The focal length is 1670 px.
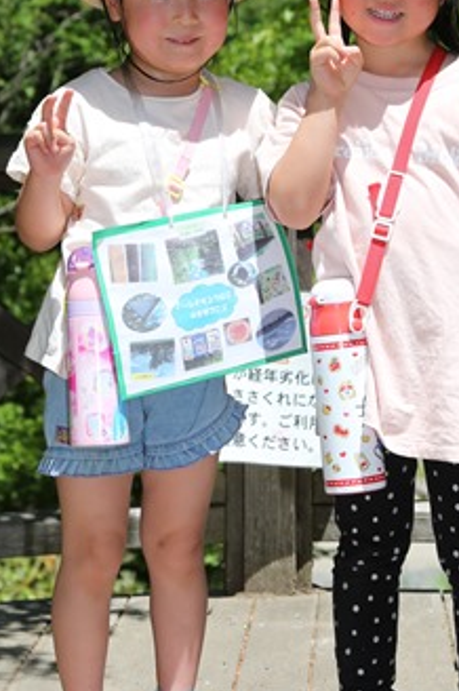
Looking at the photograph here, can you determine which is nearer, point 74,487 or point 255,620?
point 74,487

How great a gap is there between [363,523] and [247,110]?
2.50ft

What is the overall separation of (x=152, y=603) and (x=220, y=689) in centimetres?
54

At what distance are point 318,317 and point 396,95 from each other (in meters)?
0.41

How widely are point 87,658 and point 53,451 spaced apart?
379 mm

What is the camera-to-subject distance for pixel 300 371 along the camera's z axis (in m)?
4.00

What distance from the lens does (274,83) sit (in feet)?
46.6

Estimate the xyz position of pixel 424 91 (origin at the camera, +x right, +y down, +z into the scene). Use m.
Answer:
(0.34, -0.44, 2.85)

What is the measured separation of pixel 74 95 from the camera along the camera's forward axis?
9.40 ft

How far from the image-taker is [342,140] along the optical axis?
289 cm

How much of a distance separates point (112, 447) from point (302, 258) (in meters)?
1.39

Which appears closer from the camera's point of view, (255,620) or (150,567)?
(150,567)

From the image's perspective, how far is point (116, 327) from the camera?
284 cm

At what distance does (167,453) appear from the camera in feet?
9.78

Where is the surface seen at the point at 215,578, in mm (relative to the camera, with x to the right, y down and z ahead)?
(-77, 1344, 9931)

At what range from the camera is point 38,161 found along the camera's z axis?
2792 mm

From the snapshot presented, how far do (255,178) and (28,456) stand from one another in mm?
11824

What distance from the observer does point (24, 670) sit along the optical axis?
3.73 metres

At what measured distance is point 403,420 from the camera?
111 inches

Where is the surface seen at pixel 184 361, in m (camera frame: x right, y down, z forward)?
(-0.08, 0.03, 2.87)
